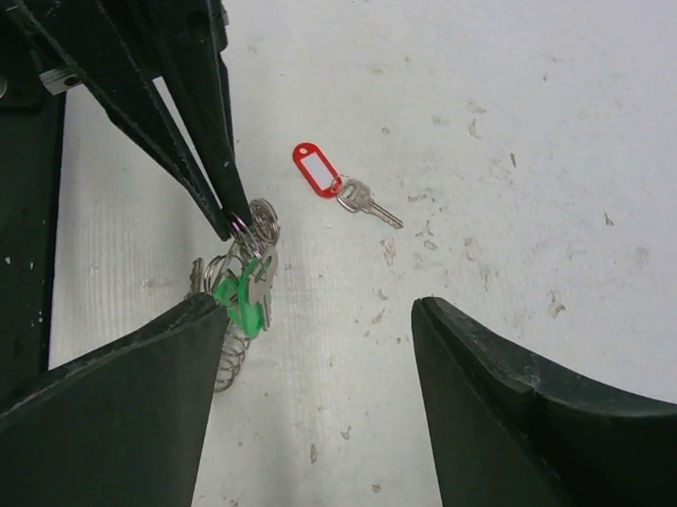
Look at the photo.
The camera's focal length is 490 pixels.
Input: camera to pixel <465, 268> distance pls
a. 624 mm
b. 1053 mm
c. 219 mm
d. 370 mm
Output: d. 370 mm
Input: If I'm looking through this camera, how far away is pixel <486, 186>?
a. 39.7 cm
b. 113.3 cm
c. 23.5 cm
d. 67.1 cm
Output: a. 39.7 cm
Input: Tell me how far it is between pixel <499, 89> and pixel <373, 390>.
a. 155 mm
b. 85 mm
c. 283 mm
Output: c. 283 mm
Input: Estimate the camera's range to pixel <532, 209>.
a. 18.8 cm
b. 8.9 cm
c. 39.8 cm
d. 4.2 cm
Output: c. 39.8 cm
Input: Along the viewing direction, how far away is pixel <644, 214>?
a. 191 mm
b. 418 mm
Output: b. 418 mm
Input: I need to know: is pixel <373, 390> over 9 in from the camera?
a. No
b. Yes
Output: b. Yes
